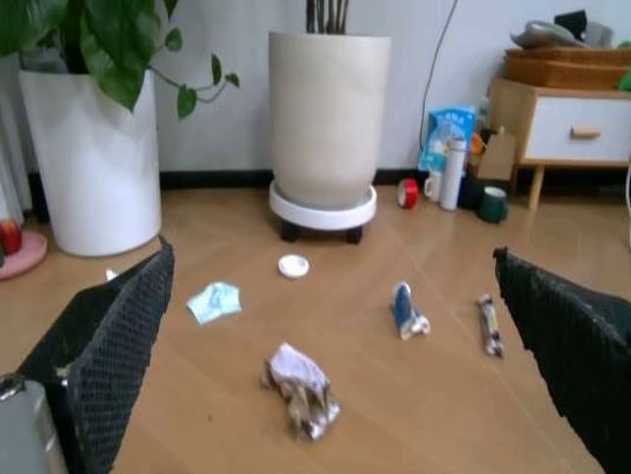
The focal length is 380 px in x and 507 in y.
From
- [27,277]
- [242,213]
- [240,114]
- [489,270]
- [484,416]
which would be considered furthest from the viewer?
[240,114]

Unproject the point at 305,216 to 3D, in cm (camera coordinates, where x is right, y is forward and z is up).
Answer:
(-3.4, 122.5, 5.1)

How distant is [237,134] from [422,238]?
0.846m

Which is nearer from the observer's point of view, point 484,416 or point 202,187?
point 484,416

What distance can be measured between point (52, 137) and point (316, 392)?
91.9 centimetres

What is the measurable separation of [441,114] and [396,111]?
197 millimetres

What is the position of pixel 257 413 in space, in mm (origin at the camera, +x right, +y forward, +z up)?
(-115, 713, -260)

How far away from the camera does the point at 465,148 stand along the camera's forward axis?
1645 millimetres

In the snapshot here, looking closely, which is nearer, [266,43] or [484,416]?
[484,416]

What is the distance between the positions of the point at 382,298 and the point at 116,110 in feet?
2.828

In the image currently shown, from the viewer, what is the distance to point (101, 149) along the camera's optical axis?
1.040 m

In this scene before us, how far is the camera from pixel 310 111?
3.724ft

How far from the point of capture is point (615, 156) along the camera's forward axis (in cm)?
161.3

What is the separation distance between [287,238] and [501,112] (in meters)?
1.074

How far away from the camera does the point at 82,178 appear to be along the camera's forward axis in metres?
1.043

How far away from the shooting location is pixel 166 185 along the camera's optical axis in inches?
63.10

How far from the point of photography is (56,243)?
3.810 ft

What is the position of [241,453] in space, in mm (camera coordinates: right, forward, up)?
(-133, 642, -290)

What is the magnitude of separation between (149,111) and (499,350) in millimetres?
1120

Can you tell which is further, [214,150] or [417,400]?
[214,150]

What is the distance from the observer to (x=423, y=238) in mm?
1380

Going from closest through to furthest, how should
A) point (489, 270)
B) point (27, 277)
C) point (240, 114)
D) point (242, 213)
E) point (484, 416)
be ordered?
point (484, 416)
point (27, 277)
point (489, 270)
point (242, 213)
point (240, 114)

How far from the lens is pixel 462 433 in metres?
0.718
